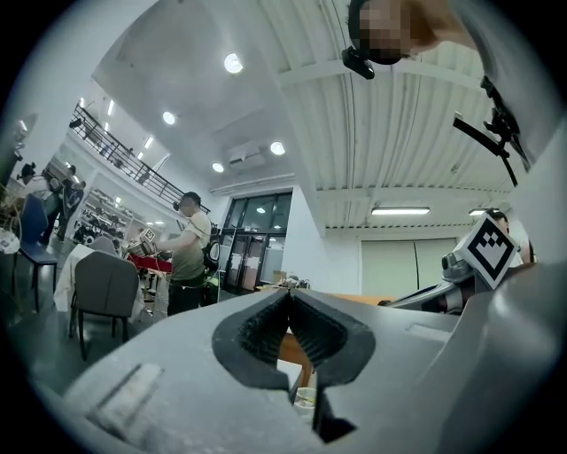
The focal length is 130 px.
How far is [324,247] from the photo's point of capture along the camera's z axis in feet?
12.959

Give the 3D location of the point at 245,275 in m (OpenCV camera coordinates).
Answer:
(-1.522, 2.008, 4.771)

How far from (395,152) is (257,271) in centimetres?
496.0

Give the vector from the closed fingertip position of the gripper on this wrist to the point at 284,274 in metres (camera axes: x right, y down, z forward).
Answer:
(-0.038, 1.479, 3.680)

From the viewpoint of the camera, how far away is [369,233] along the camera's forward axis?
3628 mm

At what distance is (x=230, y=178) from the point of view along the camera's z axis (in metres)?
6.841

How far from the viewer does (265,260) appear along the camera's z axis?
4.829m

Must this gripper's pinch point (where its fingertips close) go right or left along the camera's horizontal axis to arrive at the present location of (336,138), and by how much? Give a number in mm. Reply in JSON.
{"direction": "right", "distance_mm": 629}

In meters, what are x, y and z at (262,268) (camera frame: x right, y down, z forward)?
(-0.851, 1.677, 4.718)

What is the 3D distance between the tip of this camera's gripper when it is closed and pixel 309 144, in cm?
188.0

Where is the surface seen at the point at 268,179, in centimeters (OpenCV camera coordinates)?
(-73.2, -186.3, 558.3)

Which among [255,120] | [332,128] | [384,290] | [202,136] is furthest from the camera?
[202,136]

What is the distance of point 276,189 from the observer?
563.9cm

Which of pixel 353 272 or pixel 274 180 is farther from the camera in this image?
pixel 274 180

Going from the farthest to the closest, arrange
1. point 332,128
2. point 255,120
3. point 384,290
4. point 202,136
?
point 202,136 > point 255,120 > point 384,290 > point 332,128

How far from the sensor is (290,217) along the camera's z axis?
476.4 centimetres

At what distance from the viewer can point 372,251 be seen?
3.480 metres

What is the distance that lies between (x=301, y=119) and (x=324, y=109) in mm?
279

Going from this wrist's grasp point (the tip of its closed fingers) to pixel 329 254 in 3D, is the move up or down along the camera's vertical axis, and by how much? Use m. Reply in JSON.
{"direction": "down", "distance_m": 0.911}

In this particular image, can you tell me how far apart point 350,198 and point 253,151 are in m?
4.229

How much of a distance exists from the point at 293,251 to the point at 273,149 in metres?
3.523

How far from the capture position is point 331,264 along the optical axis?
3682 millimetres

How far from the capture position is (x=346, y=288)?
328.5cm

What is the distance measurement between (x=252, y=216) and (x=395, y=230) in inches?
217.41

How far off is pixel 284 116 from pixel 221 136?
5302mm

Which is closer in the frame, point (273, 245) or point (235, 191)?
point (273, 245)

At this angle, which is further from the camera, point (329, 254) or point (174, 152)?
point (174, 152)
